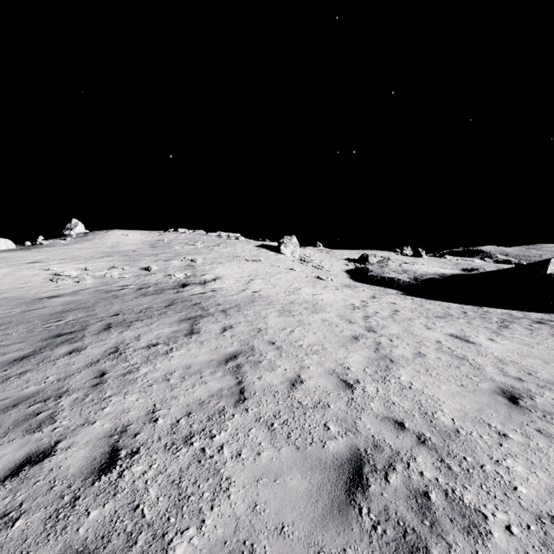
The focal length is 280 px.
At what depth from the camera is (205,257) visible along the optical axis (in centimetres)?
3209

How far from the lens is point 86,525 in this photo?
278 cm

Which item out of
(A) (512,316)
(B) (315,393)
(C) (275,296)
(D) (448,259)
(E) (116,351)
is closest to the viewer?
(B) (315,393)

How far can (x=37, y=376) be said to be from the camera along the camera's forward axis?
5.92m

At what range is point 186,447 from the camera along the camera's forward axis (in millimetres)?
3844

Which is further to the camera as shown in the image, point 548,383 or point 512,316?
point 512,316

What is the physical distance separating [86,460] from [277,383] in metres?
3.19

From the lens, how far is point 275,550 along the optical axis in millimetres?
2500

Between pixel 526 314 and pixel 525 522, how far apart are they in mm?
25122

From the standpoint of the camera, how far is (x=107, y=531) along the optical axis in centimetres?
271

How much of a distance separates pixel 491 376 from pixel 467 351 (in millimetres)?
1966

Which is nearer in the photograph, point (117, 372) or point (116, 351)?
point (117, 372)

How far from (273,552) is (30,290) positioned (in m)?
19.7

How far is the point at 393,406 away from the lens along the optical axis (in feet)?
15.9

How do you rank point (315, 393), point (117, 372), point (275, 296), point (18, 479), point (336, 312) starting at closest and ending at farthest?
point (18, 479) → point (315, 393) → point (117, 372) → point (336, 312) → point (275, 296)

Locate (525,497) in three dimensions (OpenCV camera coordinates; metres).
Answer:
(2.70, 2.39, 3.01)

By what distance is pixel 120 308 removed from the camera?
468 inches

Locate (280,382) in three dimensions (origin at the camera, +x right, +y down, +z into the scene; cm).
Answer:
(6, 215, 567)

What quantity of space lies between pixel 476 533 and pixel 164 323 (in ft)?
30.1

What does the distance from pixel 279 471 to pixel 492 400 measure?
4414 millimetres

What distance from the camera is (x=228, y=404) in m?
4.86

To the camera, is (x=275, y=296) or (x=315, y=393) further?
(x=275, y=296)

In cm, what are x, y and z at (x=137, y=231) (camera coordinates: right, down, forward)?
(-2519, -819, 4991)
